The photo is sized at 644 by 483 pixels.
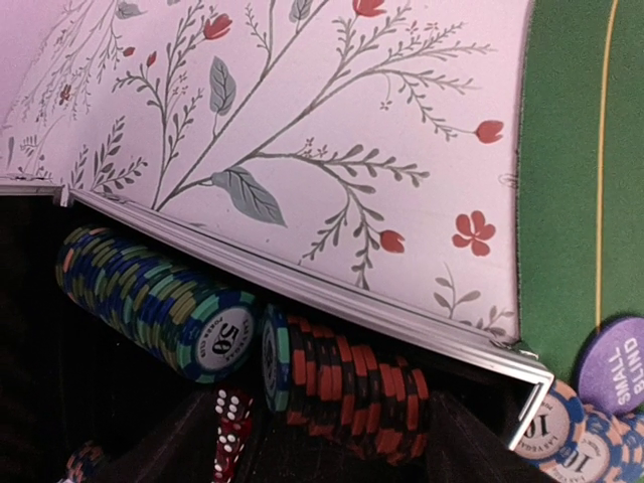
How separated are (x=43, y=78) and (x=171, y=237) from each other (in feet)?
0.698

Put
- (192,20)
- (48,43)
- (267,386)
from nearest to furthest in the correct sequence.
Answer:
1. (267,386)
2. (192,20)
3. (48,43)

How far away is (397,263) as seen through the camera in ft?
0.413

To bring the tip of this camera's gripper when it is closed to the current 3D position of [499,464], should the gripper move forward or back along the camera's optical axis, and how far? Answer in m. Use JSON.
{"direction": "back", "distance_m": 0.040}

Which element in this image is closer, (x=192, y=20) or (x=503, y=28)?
(x=503, y=28)

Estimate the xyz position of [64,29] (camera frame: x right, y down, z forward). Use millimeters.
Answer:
(-194, -158, 178)

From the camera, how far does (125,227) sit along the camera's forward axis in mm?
133

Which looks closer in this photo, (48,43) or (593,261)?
(593,261)

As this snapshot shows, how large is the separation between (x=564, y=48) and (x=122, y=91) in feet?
0.718

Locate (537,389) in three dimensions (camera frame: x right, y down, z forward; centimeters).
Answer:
(6.7, 4.7, 8.4)

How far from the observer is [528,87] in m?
0.107

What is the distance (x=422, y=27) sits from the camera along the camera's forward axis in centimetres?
11.8

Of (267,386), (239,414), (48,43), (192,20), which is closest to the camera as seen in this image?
(267,386)

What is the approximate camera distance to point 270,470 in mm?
135

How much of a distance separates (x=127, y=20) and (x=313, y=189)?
164 mm

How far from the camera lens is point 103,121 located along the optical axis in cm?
16.4

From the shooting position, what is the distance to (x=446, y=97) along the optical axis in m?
0.118

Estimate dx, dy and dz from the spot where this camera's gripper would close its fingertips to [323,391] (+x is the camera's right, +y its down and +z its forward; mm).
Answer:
(1, -10, -6)

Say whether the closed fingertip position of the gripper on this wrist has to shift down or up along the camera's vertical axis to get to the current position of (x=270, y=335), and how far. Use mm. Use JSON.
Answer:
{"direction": "up", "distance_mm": 18}

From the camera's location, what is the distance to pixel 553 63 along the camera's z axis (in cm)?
10.3

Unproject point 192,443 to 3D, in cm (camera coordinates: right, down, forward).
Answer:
(-3.4, 5.6, 7.7)

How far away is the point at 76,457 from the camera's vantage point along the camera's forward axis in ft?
0.462

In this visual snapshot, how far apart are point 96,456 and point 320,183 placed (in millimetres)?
202

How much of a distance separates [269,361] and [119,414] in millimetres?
131

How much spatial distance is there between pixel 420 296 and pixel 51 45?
0.307 meters

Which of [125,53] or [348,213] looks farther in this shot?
[125,53]

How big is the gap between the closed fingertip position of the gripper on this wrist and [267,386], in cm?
2.0
